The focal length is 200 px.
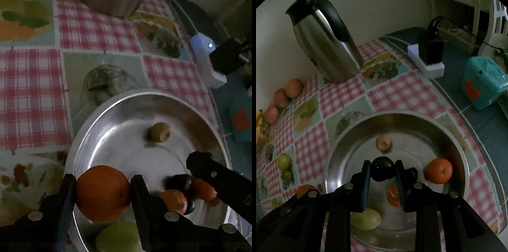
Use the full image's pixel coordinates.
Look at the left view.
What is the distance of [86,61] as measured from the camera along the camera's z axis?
0.777ft

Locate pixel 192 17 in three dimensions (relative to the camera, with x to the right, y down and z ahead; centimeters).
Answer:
(18.5, -28.3, 43.6)

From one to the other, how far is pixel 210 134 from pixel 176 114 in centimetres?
6.0

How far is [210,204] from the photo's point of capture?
24.9 centimetres

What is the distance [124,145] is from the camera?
222 mm

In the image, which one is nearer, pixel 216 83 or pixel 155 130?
pixel 155 130

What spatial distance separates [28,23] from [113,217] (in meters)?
0.253

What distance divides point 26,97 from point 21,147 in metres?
0.055

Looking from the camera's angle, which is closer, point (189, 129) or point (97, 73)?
point (97, 73)

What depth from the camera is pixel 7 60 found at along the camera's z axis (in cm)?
18.7

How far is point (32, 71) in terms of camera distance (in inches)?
7.83

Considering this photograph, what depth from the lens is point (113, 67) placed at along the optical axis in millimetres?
253

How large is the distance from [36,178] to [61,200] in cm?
9.9

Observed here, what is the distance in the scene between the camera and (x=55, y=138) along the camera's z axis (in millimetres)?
190

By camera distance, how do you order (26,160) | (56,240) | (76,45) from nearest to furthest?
1. (56,240)
2. (26,160)
3. (76,45)

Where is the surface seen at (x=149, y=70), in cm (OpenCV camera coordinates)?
(3.6, -8.2, 28.2)

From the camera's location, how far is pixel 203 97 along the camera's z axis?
12.85 inches

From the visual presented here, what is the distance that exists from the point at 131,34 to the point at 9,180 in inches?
10.72

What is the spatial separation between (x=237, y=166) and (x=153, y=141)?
0.204m

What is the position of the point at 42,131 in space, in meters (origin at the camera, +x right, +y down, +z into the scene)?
(-0.085, 0.006, 0.186)

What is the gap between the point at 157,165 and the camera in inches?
9.34

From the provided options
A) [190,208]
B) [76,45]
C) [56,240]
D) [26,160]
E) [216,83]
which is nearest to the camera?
[56,240]

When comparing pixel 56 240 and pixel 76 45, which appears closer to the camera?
pixel 56 240
